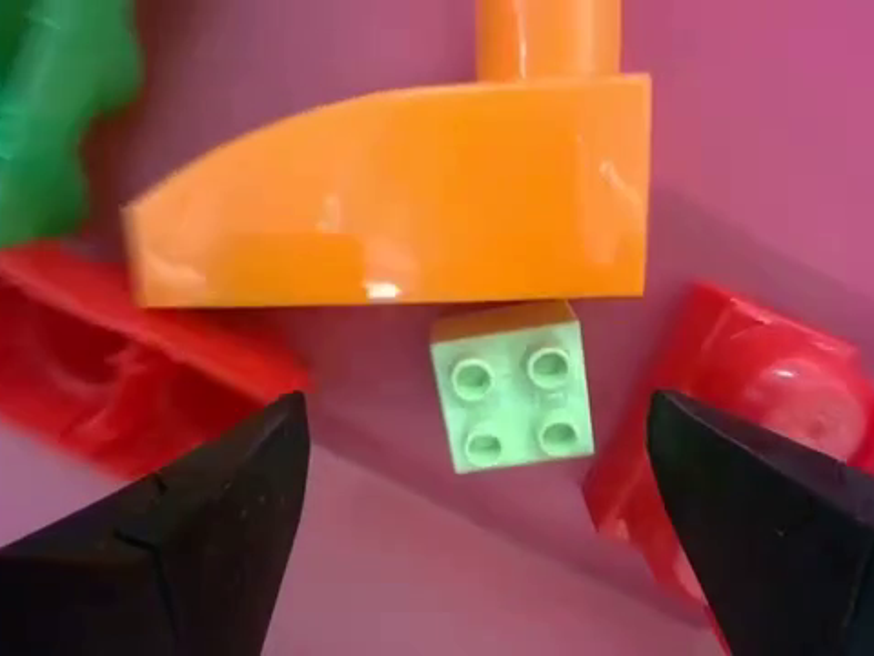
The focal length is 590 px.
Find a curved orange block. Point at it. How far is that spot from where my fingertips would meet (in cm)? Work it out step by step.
Where the fingertips would meet: at (493, 426), depth ~ 10.9 cm
Curved orange block: at (432, 194), depth ~ 10.6 cm
Forward = object depth - fingertip depth = 10.6 - 10.9 = -0.3 cm
Right of the fingertips ~ -1.1 cm
Down from the fingertips ~ -4.2 cm
Distance = sqrt(forward**2 + right**2 + down**2) = sqrt((-0.3)**2 + (-1.1)**2 + (-4.2)**2) = 4.4 cm
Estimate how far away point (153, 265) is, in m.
0.112
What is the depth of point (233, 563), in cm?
7.3
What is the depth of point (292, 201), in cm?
10.7
